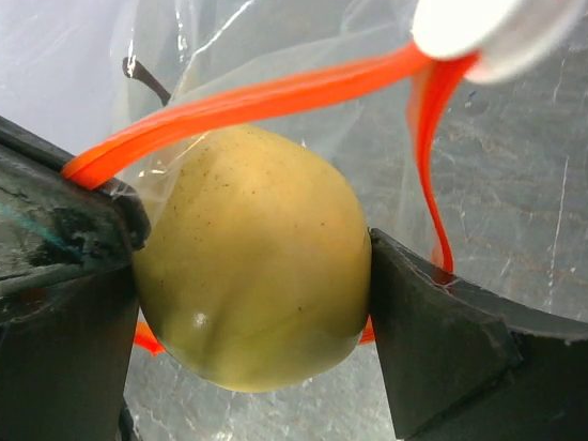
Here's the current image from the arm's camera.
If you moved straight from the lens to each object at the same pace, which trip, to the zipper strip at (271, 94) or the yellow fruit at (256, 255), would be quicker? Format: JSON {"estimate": "the zipper strip"}
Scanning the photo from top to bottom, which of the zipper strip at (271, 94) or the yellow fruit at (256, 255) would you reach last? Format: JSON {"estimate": "the yellow fruit"}
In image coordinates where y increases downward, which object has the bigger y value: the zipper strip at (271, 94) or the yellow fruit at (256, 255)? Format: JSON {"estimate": "the yellow fruit"}
